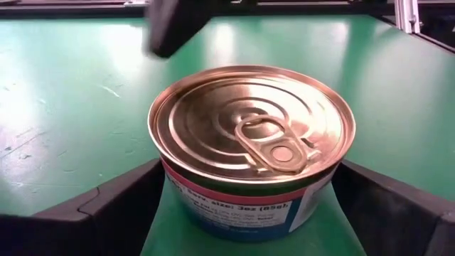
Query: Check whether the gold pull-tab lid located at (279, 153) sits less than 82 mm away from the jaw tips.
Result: yes
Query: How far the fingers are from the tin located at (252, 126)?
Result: 3.0 cm
